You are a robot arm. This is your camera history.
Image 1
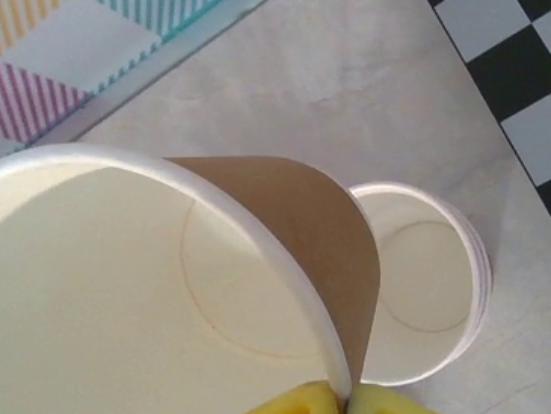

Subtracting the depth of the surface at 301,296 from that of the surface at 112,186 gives 6 centimeters.
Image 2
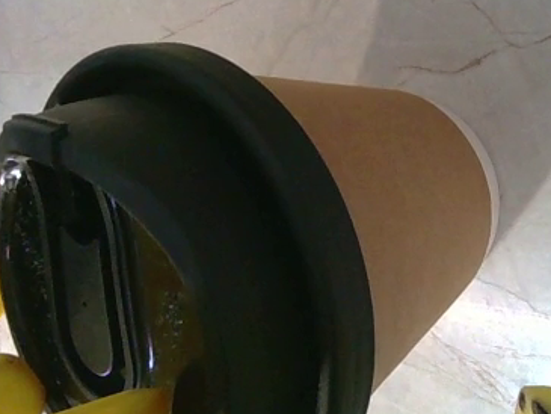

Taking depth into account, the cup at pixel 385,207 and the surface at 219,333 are 4 centimeters apart.
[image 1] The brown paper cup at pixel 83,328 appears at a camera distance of 15 centimeters.
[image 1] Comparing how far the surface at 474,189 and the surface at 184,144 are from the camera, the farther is the surface at 184,144.
